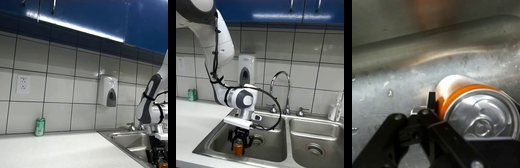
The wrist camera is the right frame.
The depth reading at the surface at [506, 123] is 120 mm.
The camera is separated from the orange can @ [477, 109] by 120 mm.
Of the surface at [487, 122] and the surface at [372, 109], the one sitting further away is the surface at [372, 109].
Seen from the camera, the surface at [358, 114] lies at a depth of 208 mm.
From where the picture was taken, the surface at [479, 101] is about 119 mm away.
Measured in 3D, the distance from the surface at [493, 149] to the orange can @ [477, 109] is 34 mm.
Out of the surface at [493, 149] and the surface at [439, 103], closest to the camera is the surface at [493, 149].
